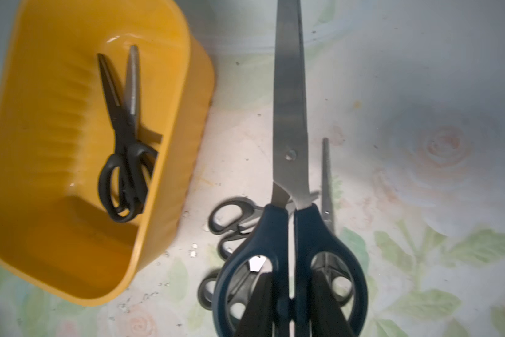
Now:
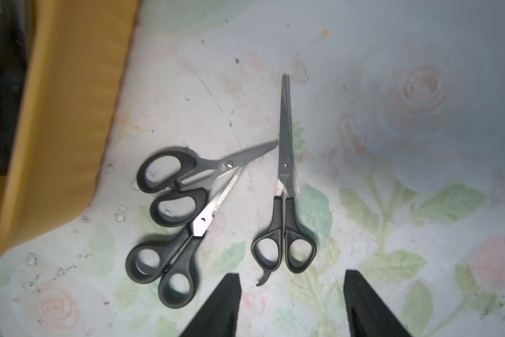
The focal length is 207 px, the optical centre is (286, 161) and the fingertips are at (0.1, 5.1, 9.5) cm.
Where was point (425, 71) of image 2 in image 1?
[447, 131]
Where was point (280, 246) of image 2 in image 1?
[324, 282]
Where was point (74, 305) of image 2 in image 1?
[154, 325]
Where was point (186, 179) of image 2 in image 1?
[245, 223]
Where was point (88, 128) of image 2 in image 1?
[176, 188]
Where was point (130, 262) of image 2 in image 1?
[200, 291]
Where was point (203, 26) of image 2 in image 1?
[260, 103]
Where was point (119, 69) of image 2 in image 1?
[197, 140]
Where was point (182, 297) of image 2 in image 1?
[241, 323]
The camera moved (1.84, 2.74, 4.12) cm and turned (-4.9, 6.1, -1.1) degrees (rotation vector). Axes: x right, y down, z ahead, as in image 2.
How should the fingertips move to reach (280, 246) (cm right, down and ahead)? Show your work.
Match in image 1: (324, 282)
Lens distortion: small
Without the rotation = (324, 282) rotated by (4.9, -6.1, 1.1) degrees = (298, 258)
Disparity in x = 298 - 280 = 18 px
Pixels from centre = 298 - 286 = 12 px
Depth = (focal length * move right - pixels from centre * move ahead) / disparity = (207 * 1.84 - 12 * 4.12) / 18 = (380.88 - 49.44) / 18 = 331.44 / 18 = 18.4 cm
Right of the camera ≈ -0.5 cm
Down from the camera ≈ 7.0 cm
From the fingertips = (right, down, depth) - fingertips = (-0.5, 7.0, 18.4) - (0.1, 5.1, 9.5) = (-0.6, 1.9, 8.9) cm
If I closed now, would that point be between the fingertips? no
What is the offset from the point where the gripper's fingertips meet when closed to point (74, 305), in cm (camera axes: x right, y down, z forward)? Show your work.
Match in image 1: (154, 325)
Lens distortion: small
Without the rotation = (154, 325) rotated by (4.9, -6.1, 1.1) degrees = (127, 306)
Disparity in x = 127 - 74 = 53 px
Pixels from centre = 127 - 286 = -159 px
Depth = (focal length * move right - pixels from centre * move ahead) / disparity = (207 * 1.84 - (-159) * 4.12) / 53 = (380.88 - (-655.08)) / 53 = 1035.96 / 53 = 19.5 cm
Right of the camera ≈ -20.1 cm
Down from the camera ≈ 12.5 cm
From the fingertips = (right, down, depth) - fingertips = (-20.1, 12.5, 19.5) - (0.1, 5.1, 9.5) = (-20.2, 7.4, 10.0) cm
If I closed now, would that point be between the fingertips? no
